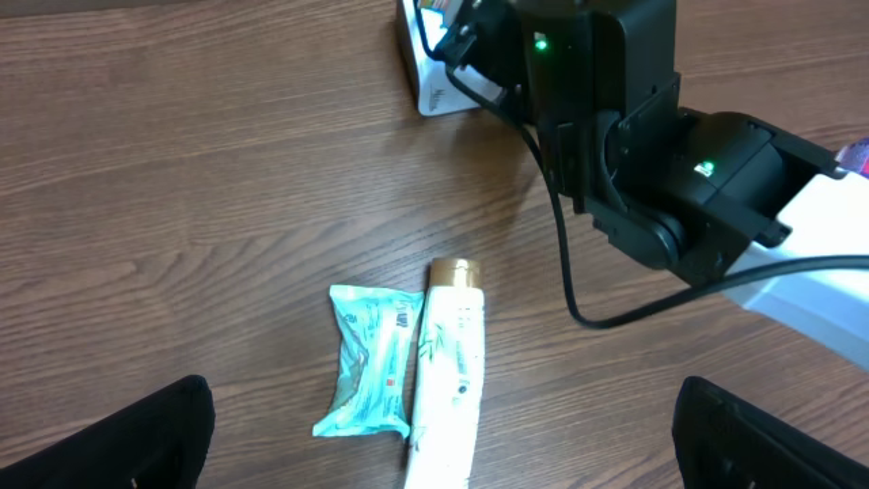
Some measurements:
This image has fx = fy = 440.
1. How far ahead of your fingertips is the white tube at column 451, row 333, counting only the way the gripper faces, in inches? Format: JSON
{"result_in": 9.0}
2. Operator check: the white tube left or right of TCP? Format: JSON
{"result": "right"}
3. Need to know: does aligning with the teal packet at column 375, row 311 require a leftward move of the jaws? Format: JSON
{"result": true}
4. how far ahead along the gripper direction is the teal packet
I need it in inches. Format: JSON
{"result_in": 9.7}
